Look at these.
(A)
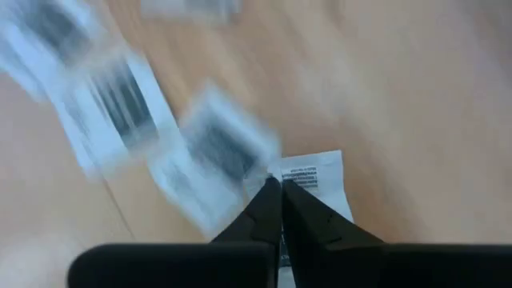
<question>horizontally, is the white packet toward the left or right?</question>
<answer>Left.</answer>
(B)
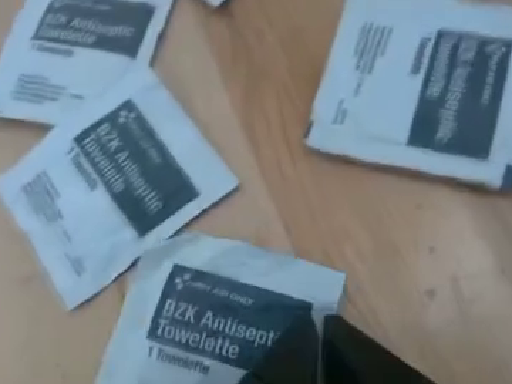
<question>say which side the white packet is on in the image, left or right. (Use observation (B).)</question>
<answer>Left.</answer>
